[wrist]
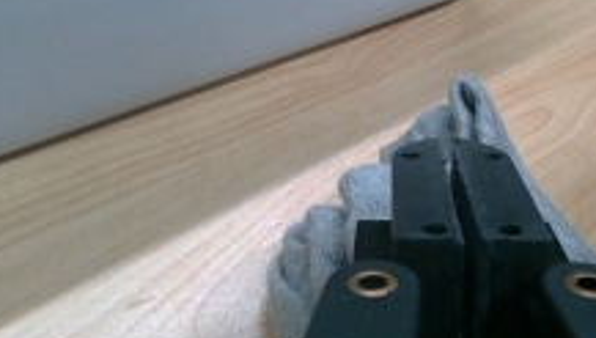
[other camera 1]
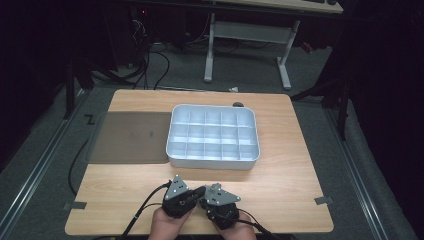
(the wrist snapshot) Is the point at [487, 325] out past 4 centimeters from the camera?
Yes
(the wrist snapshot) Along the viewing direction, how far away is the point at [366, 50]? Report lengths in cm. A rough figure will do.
Roughly 22 centimeters
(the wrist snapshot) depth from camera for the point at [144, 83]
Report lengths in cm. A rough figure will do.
Roughly 18 centimeters
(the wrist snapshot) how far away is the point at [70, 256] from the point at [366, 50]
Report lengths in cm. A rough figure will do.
Roughly 13 centimeters
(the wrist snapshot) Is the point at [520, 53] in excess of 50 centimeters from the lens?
No
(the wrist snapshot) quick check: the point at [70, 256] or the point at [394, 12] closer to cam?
The point at [70, 256]
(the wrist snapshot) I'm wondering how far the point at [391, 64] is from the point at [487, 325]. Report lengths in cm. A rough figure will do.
Roughly 16 centimeters
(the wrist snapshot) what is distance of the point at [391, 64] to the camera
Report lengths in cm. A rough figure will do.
Roughly 22 centimeters
